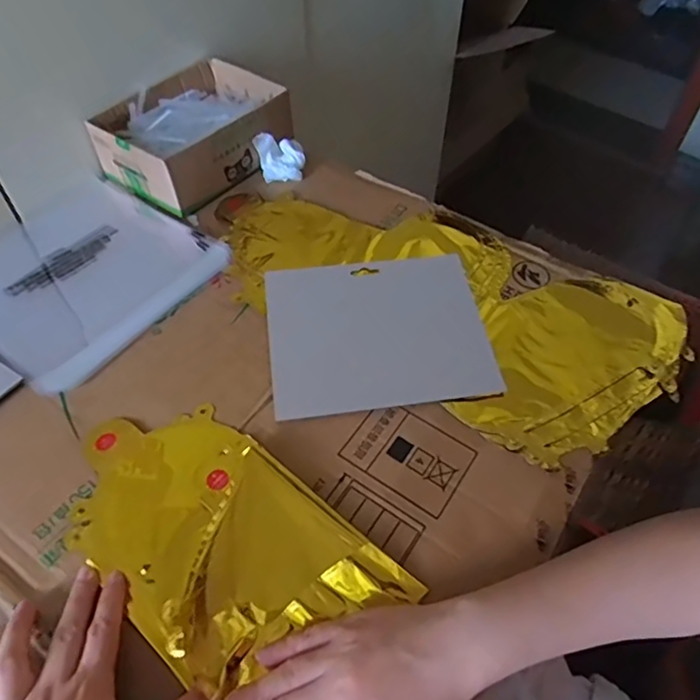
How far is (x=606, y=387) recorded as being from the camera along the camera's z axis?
19.71 inches

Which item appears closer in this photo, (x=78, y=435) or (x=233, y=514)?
(x=233, y=514)

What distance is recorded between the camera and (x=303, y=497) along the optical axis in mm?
423

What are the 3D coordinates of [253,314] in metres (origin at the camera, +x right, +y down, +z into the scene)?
(-0.088, -0.033, 0.539)

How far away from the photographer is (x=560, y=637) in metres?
0.349

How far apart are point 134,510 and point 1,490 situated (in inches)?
4.14

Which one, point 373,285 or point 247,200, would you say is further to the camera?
point 247,200

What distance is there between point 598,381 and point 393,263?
21.9 centimetres

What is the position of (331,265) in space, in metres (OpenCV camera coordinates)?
(-0.018, -0.085, 0.580)

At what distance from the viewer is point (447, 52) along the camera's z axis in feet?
3.963

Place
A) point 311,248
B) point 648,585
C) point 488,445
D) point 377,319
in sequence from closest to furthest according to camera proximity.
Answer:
point 648,585 < point 488,445 < point 377,319 < point 311,248

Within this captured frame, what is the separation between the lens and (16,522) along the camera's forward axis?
0.425 m

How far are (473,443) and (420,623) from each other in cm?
15.3

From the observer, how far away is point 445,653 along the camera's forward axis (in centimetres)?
34.2

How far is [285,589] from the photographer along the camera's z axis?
394 millimetres

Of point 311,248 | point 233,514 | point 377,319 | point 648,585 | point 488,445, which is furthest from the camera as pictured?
point 311,248

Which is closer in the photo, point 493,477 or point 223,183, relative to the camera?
point 493,477

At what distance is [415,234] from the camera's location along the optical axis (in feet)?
1.920

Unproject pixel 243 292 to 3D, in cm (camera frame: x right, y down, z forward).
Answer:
(-10.1, -5.5, 55.6)

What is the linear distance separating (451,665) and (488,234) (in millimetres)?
425

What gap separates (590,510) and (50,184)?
2.431 feet

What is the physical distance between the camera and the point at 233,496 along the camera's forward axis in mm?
415

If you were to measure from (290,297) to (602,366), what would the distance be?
0.960ft
